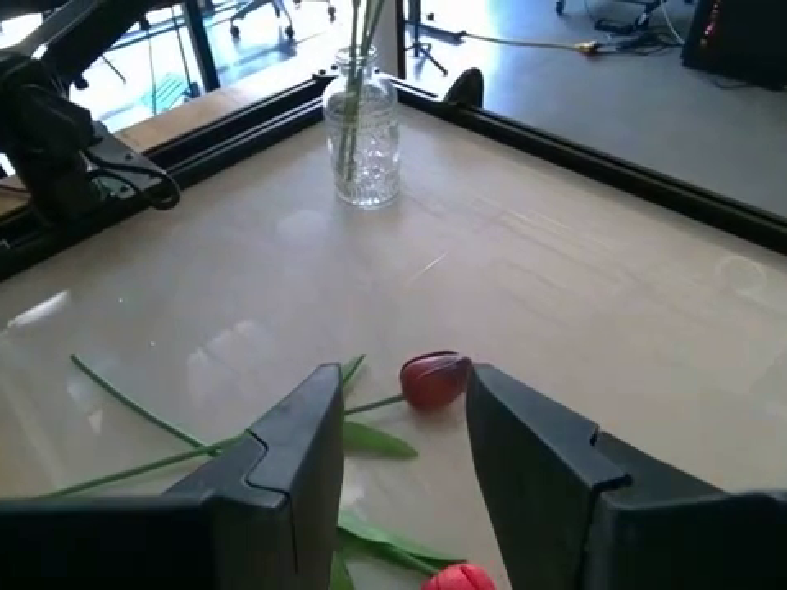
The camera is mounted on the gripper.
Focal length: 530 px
Q1. Moving the green stem seen at (143, 469) which way, left or right, would make it less off-centre in the picture?
A) left
B) right
A1. B

Q2. Someone sharing the camera's viewpoint is told to glance toward the green stem seen at (143, 469). With 12 o'clock straight ahead, should they glance nearer 3 o'clock or 9 o'clock?
A) 9 o'clock
B) 3 o'clock
A2. A

